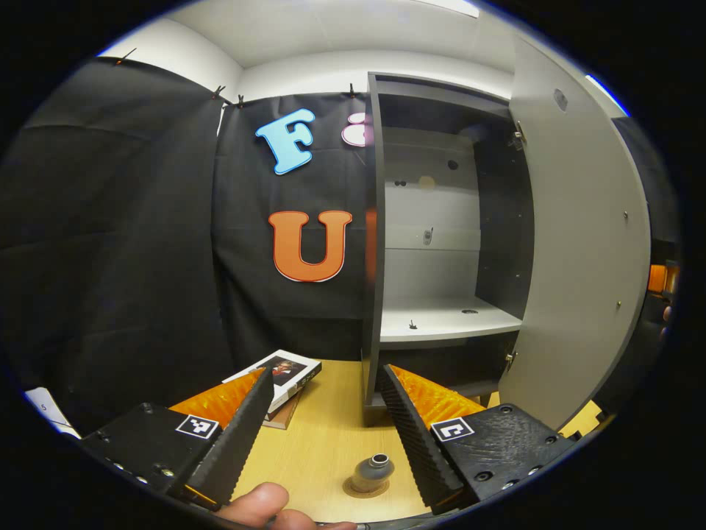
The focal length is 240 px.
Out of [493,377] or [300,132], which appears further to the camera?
[300,132]

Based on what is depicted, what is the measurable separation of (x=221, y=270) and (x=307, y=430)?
0.727 meters

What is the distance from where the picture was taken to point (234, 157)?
0.793 meters

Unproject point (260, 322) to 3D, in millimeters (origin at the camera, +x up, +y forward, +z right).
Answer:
(-262, 859, -365)

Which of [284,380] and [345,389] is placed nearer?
[284,380]

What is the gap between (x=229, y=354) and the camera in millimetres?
846

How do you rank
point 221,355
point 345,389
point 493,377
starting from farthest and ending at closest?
point 221,355, point 345,389, point 493,377

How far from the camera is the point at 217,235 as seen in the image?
80.2 cm

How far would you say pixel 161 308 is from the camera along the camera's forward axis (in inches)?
22.47

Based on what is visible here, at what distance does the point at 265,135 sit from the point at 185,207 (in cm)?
47.9

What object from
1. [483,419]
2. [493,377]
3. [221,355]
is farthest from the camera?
[221,355]

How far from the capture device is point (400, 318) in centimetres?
48.7

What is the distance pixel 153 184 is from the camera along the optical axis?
0.508 m

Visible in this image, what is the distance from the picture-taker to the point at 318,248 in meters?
0.833

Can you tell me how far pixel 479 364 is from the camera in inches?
21.69

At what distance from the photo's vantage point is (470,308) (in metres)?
0.545

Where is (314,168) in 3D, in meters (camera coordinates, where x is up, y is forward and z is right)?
(0.419, 0.826, -0.142)

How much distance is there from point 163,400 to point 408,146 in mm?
1302

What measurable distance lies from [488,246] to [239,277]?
2.858 ft

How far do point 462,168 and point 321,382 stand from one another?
2.972 feet

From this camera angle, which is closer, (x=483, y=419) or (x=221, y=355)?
(x=483, y=419)

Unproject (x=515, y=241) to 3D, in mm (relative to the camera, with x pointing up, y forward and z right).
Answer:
(66, 471, 398)

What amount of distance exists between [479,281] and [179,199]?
103.5cm
